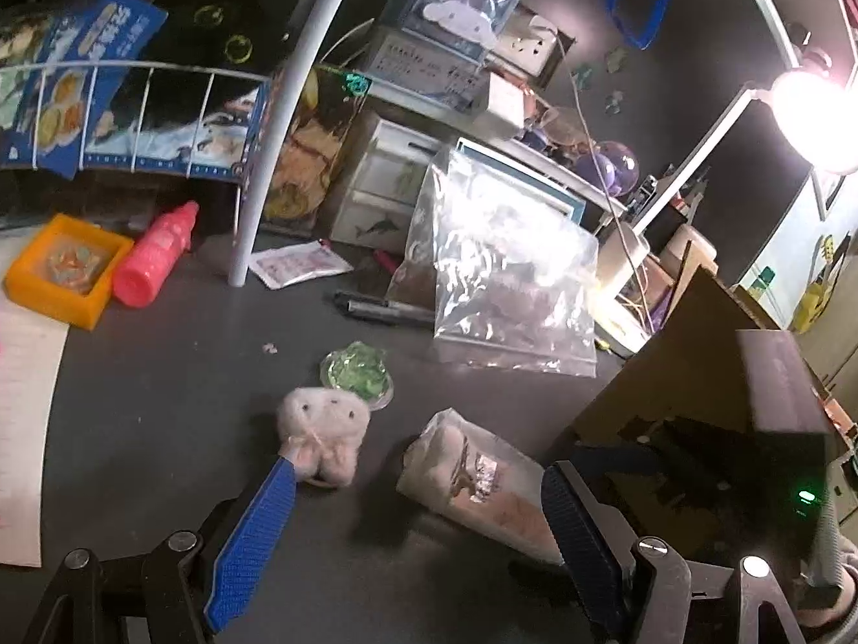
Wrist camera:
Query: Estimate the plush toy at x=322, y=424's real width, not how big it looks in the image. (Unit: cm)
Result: Approx. 4.1 centimetres
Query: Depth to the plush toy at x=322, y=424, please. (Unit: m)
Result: Approx. 0.182 metres
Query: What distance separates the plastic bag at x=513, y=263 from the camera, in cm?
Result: Approx. 33.5 centimetres
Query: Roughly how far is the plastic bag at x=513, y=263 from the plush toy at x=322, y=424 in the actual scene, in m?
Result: Approx. 0.231 metres
